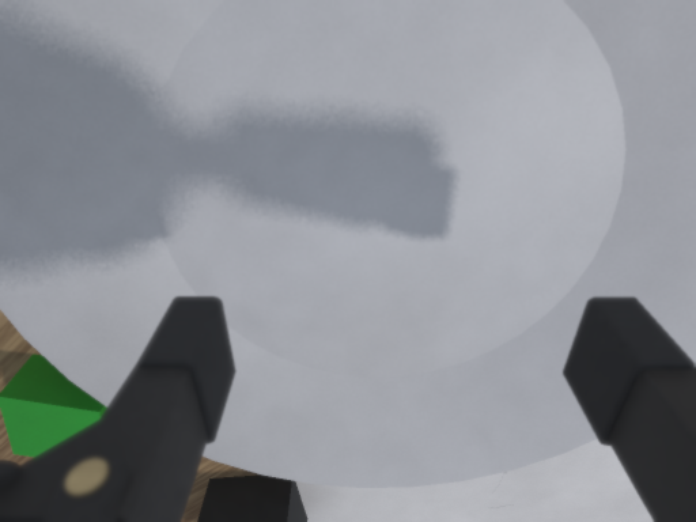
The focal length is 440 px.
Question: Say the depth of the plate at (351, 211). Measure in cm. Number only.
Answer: 13.1

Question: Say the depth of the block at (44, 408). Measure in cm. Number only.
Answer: 15.5

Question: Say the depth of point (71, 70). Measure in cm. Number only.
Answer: 10.5

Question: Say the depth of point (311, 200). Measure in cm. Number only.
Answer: 12.9

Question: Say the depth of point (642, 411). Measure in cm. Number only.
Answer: 7.2

